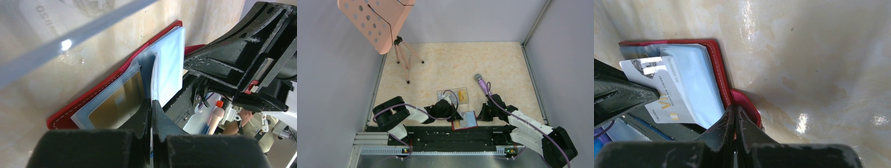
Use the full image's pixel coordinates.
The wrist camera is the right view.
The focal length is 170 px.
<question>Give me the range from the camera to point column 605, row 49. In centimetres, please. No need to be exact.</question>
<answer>25</answer>
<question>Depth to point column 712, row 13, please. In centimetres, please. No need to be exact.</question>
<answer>11</answer>
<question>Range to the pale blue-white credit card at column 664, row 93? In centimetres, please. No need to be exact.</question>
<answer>18</answer>
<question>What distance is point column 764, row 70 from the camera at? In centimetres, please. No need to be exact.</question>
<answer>12</answer>
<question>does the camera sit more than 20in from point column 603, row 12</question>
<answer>no</answer>
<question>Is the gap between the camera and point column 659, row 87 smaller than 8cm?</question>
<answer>no</answer>
